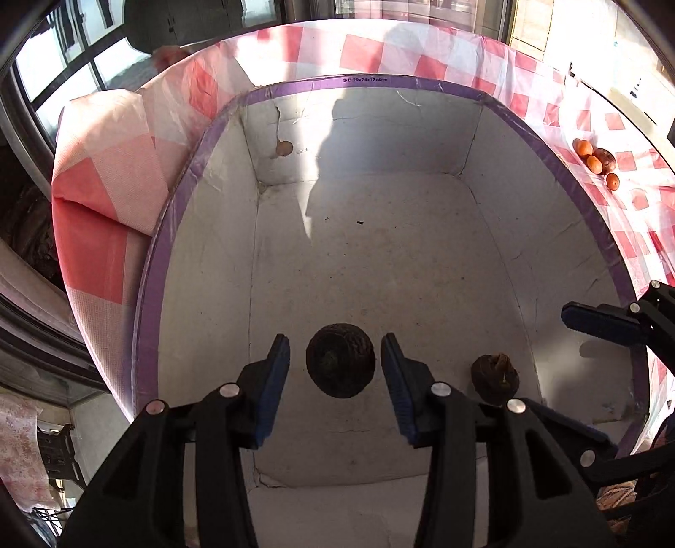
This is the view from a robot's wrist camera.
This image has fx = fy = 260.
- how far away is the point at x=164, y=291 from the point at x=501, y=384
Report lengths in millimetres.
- 201 millimetres
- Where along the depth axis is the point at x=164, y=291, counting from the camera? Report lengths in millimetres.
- 104 millimetres
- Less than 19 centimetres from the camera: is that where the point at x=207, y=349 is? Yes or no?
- yes
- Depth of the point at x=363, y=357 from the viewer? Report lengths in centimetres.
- 10.5 centimetres
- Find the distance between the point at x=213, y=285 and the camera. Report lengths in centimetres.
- 15.4 centimetres
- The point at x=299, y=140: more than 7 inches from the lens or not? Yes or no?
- yes
